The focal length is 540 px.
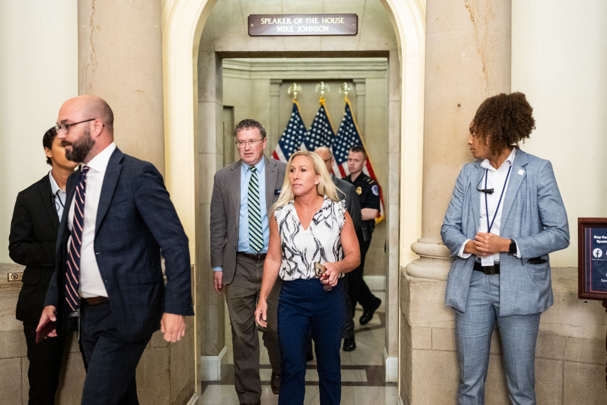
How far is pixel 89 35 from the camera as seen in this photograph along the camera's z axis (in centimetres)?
322

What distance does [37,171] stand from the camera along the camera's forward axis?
381cm

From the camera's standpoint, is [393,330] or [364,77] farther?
[364,77]

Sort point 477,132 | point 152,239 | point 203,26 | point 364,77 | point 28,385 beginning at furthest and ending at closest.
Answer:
point 364,77, point 203,26, point 28,385, point 477,132, point 152,239

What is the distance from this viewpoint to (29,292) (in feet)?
9.23

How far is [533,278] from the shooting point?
102 inches

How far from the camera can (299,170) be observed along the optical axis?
2.88m

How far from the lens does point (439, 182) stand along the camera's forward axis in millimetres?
3197

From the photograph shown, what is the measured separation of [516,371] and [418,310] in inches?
24.9

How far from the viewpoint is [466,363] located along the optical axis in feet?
8.91

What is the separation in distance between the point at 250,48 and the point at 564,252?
278 cm

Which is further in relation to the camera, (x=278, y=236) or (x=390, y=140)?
(x=390, y=140)

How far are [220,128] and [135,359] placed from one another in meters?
2.62

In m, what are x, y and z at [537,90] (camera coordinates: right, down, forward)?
(1.55, -0.74, 3.54)

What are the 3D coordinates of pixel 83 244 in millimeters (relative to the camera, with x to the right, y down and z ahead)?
(-873, 164, 2123)

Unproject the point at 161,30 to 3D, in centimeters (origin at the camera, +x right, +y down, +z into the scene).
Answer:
(-91, -110, 342)

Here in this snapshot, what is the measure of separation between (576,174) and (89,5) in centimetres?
327

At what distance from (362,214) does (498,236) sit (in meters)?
2.93

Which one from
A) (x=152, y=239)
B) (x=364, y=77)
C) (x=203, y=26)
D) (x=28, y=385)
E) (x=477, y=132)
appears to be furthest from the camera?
(x=364, y=77)

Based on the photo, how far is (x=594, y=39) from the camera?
351 cm

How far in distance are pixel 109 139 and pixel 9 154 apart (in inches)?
80.7

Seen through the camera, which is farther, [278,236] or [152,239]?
[278,236]

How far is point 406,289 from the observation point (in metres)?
3.23
